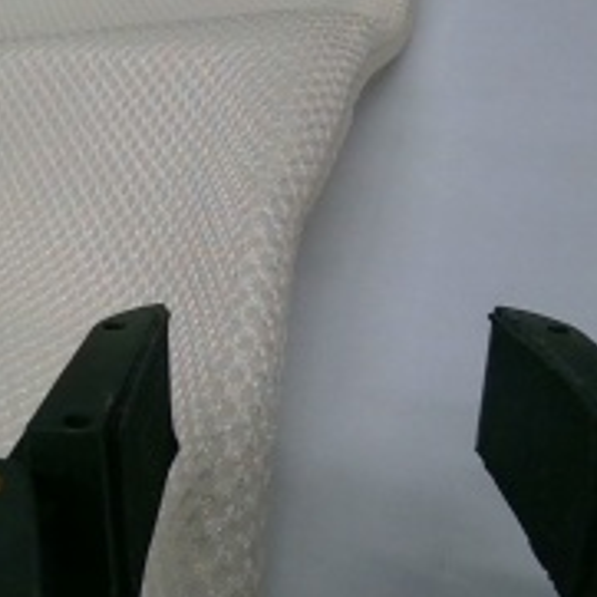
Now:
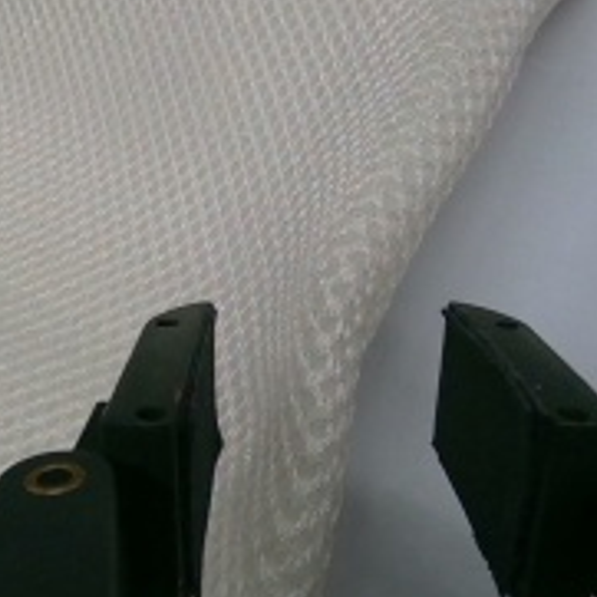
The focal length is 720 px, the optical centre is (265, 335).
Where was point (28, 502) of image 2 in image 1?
on the gripper
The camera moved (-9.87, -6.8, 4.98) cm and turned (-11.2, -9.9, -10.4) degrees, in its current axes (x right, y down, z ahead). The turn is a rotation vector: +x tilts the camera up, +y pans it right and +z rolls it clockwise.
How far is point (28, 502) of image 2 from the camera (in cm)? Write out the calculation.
Same point in image 1: it moves with the camera, so can't triangulate
Depth by eye ≈ 6.6 cm
